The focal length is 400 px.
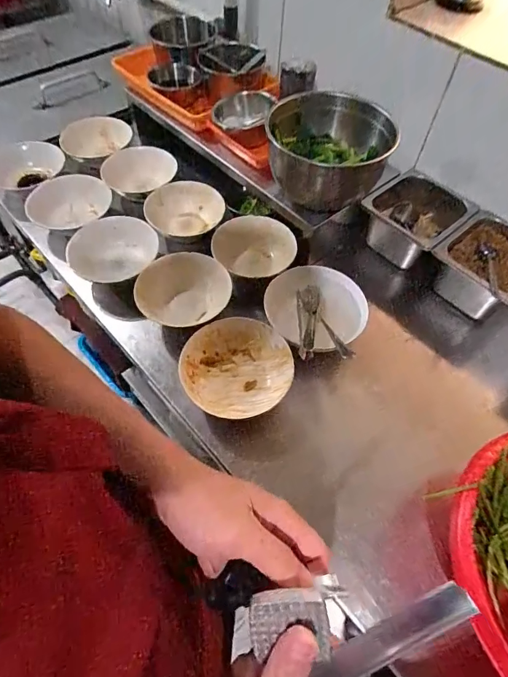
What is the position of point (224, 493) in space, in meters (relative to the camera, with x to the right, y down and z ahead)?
(-0.020, 0.103, 0.266)

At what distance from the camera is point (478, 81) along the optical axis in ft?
2.18

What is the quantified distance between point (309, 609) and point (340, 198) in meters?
0.66

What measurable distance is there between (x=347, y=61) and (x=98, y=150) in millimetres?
790

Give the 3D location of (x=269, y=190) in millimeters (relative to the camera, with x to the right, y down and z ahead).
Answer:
(29, -283, 770)

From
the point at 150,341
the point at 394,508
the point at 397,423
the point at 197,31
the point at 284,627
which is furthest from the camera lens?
the point at 197,31

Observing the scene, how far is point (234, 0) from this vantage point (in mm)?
936

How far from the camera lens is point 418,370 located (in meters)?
0.67

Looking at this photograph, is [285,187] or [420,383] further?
[285,187]

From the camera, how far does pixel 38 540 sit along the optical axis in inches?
10.16

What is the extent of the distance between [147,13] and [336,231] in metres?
0.92

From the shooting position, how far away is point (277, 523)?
0.27m

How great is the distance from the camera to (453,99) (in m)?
0.70

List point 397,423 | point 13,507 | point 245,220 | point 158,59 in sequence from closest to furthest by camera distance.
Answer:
point 13,507 → point 397,423 → point 245,220 → point 158,59

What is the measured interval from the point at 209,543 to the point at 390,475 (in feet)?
1.30

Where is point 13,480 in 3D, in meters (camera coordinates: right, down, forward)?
(-0.155, 0.092, 0.259)

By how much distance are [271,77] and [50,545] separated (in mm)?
1016

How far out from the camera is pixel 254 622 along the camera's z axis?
0.750ft

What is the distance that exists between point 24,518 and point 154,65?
97.2cm

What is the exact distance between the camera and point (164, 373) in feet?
2.19

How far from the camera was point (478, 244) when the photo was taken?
72.0 cm

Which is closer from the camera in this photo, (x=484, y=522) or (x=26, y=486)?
(x=26, y=486)
